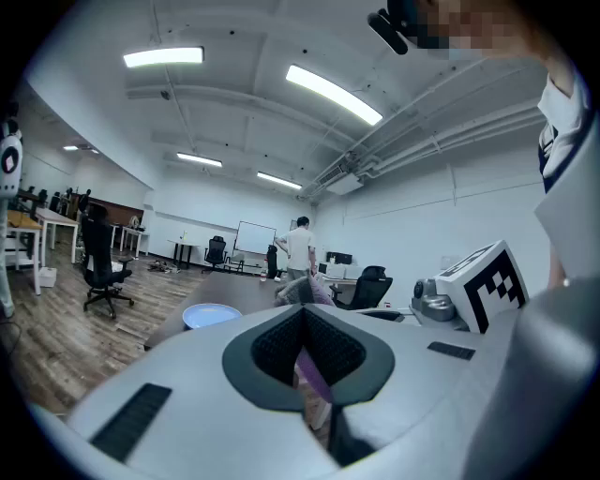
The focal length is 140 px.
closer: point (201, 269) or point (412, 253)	point (412, 253)
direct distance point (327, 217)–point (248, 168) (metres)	3.16
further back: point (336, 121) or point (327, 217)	point (327, 217)
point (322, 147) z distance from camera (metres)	3.08
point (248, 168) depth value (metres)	4.28
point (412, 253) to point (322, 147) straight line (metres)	2.98
